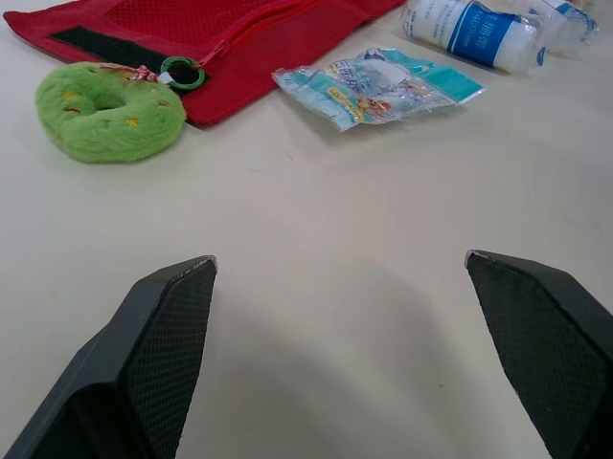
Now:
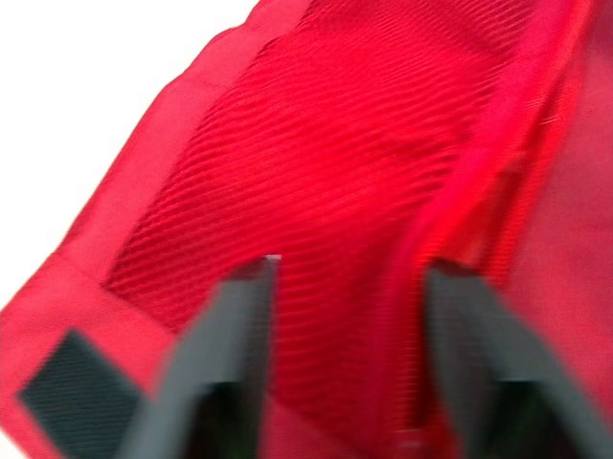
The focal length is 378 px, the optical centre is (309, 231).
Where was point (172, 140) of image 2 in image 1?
out of view
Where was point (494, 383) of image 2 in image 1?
on the gripper
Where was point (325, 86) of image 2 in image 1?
out of view
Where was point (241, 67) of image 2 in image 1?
out of view
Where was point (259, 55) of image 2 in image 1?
out of view
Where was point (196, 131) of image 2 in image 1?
out of view
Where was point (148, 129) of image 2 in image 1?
out of view
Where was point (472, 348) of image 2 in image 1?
on the gripper
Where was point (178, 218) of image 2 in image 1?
out of view
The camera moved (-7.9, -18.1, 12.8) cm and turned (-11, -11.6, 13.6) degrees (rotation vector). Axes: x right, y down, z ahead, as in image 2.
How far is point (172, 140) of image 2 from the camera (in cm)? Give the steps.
In image 1: out of view, so can't triangulate
Estimated depth ≈ 13.7 cm
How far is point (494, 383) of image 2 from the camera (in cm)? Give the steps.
In image 1: it moves with the camera, so can't triangulate
Estimated depth ≈ 6.1 cm
